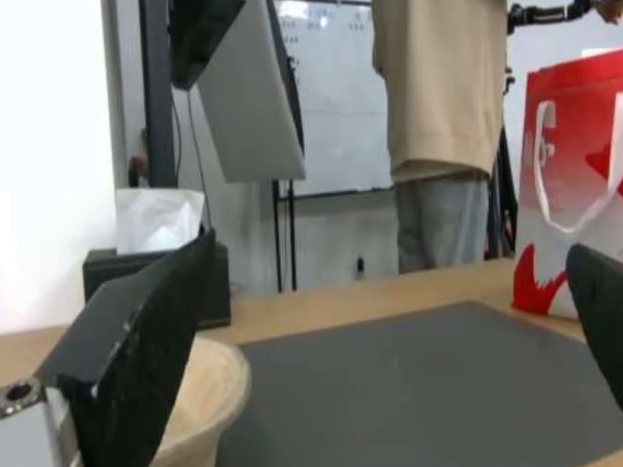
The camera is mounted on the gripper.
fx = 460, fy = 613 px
Need to know if the spot at pixel x=284, y=437 is further from the camera than the spot at pixel x=349, y=251. Answer in JSON.
=> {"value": false}
Compute the depth of the spot at pixel x=306, y=72 in camera coordinates. Give it in feet. Round it. Answer in JSON.
=> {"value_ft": 10}
So how far away from us is the spot at pixel x=476, y=110 in this picture, in feet? Round it. Answer in JSON.
=> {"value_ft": 4}
What's the camera-distance offset of the spot at pixel x=291, y=133 beyond the spot at pixel x=300, y=463, in feet? Round it. Answer in JSON.
=> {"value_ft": 5}
Estimate the distance that separates the spot at pixel x=291, y=133 and the spot at pixel x=300, y=463. Give it in feet. Round it. Answer in JSON.
=> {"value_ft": 5}
